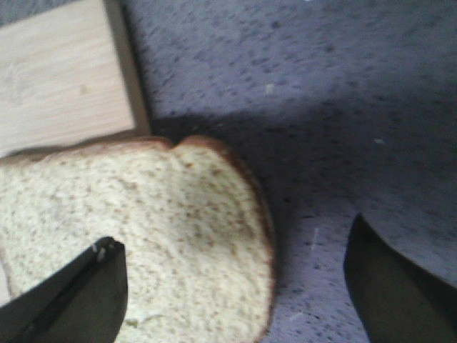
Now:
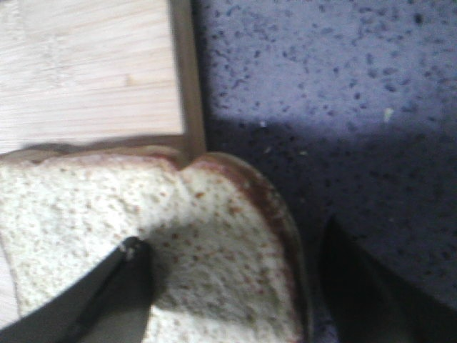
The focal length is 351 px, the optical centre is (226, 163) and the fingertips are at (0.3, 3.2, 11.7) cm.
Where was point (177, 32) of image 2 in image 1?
[119, 49]
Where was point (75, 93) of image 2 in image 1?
[36, 106]
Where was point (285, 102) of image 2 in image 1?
[201, 91]
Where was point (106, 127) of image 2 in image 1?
[66, 130]
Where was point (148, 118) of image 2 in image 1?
[103, 116]
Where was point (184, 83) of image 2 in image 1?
[129, 85]
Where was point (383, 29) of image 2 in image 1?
[256, 33]
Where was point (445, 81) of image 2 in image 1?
[297, 62]
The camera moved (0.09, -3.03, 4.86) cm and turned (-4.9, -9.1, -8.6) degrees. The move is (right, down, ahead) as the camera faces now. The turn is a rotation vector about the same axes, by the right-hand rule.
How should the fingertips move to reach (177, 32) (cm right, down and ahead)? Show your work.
Match in image 1: (119, 49)
Lens distortion: small
With the camera's turn undone = (119, 49) rotated by (4.9, 9.1, 8.6) degrees = (195, 8)
Parallax in y = 8 - 32 = -24 px
Pixels from centre = 8 - 163 = -155 px
Depth = (focal length * move down - pixels from centre * move ahead) / parallax = (351 * (-3.03) - (-155) * 4.86) / (-24) = (-1063.53 - (-753.3)) / (-24) = -310.23 / (-24) = 12.9 cm
Right of the camera = (x - centre x) * depth / focal length = (177 - 226) * 12.9 / 351 = -1.8 cm
Down from the camera = (y - centre y) * depth / focal length = (32 - 163) * 12.9 / 351 = -4.8 cm
From the fingertips = (right, down, depth) - fingertips = (-1.8, -4.8, 12.9) - (0.3, 3.2, 11.7) = (-2.1, -8.0, 1.2) cm
Between the fingers? no
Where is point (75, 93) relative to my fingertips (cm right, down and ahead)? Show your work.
Match in image 1: (36, 106)
Lens distortion: small
With the camera's turn undone = (36, 106) rotated by (4.9, 9.1, 8.6) degrees = (112, 57)
Parallax in x = 112 - 75 = 37 px
Pixels from centre = 112 - 226 = -114 px
Depth = (focal length * move right - pixels from centre * move ahead) / parallax = (351 * 0.09 - (-114) * 4.86) / 37 = (31.59 - (-554.04)) / 37 = 585.63 / 37 = 15.8 cm
Right of the camera = (x - centre x) * depth / focal length = (75 - 226) * 15.8 / 351 = -6.8 cm
Down from the camera = (y - centre y) * depth / focal length = (93 - 163) * 15.8 / 351 = -3.2 cm
From the fingertips = (right, down, depth) - fingertips = (-6.8, -3.2, 15.8) - (0.3, 3.2, 11.7) = (-7.1, -6.4, 4.1) cm
Between the fingers? no
